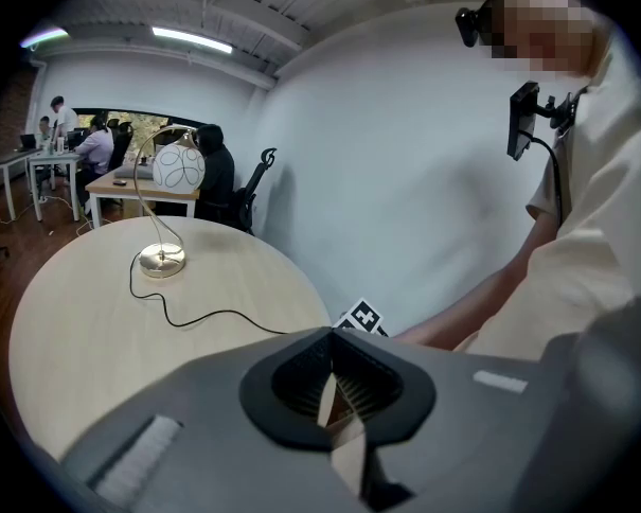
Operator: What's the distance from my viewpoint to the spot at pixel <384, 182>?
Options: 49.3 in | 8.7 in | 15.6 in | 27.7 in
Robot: 27.7 in
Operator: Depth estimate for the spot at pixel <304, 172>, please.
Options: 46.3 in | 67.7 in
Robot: 46.3 in
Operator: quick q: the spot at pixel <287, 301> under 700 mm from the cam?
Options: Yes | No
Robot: Yes
